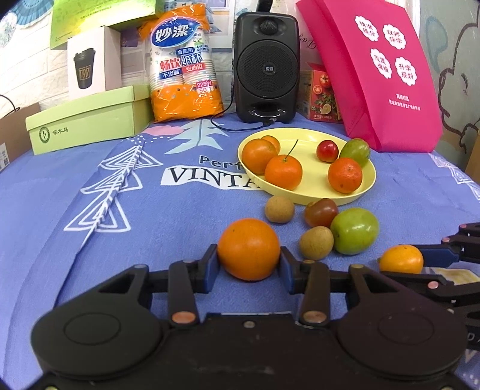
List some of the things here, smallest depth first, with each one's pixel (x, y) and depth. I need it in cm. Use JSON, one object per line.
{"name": "green fruit", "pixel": [354, 230], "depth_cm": 15.5}
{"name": "dark red fruit", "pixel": [322, 212], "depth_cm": 18.4}
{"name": "yellow plate", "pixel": [314, 185], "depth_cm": 25.5}
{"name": "green fruit", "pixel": [357, 149], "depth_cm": 27.1}
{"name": "dark red fruit", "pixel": [327, 151], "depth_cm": 29.0}
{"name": "white coffee cup box", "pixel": [94, 55], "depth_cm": 29.4}
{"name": "light green shoe box", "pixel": [124, 112], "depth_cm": 33.0}
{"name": "pink bag", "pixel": [371, 52], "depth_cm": 33.3}
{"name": "black speaker", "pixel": [266, 57], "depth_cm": 35.7}
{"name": "orange paper cup package", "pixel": [184, 84], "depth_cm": 39.1}
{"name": "red tomato box", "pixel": [316, 101], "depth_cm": 42.6}

